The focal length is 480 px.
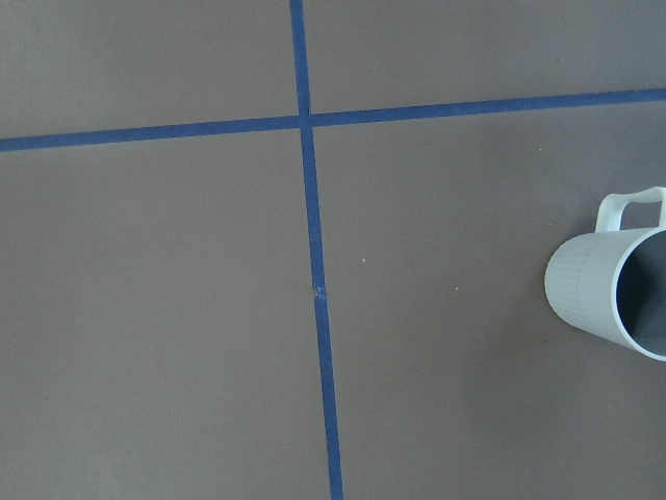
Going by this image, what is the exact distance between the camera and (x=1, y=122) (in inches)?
14.66

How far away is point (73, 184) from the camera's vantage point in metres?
0.375

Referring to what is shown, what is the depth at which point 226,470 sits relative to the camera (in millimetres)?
382

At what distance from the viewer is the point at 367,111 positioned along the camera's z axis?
38.2cm

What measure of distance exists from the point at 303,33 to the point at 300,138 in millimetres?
81

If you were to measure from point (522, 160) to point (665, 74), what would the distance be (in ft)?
0.450

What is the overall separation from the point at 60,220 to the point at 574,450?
17.61 inches

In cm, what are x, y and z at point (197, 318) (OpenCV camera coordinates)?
(-10.7, 5.1, 38.0)

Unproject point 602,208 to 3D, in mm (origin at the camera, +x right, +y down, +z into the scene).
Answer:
(209, -34, 376)

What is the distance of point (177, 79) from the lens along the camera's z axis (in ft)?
1.235

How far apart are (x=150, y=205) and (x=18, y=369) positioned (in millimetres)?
164

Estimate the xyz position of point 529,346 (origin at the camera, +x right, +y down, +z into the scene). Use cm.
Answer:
(15.7, 7.5, 38.8)

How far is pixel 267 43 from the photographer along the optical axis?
1.241 feet

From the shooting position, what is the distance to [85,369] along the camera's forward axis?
0.377 metres

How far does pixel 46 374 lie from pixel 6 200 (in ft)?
0.454

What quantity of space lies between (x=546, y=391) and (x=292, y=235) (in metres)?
0.239

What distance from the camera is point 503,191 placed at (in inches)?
15.20

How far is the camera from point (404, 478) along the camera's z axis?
15.22 inches
